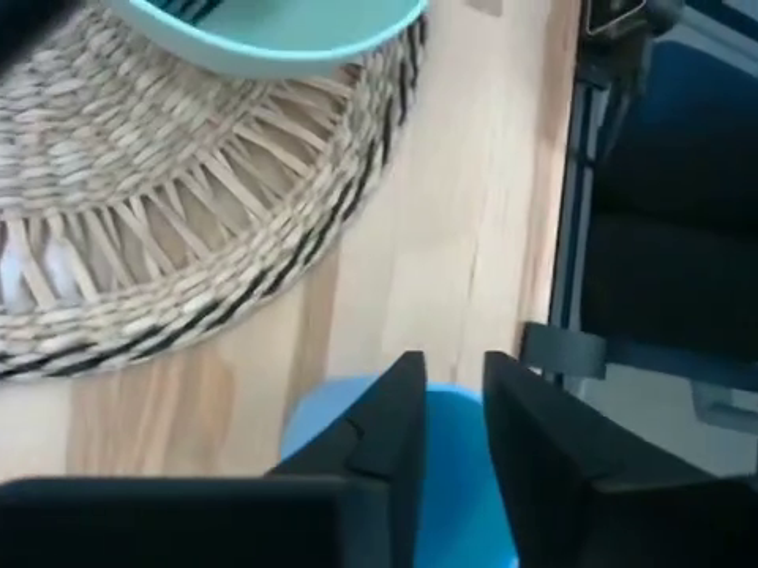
Question: Would the hand remain short of the bowl at (341, 30) following a 9 centimetres forward move along its axis? Yes or no?
Answer: Yes.

Question: Gripper needs to go left or right to reach the bowl at (341, 30)?
Answer: Left.

Question: Camera frame question: should the TCP go up or down to point at the bowl at (341, 30)?
Answer: Up.

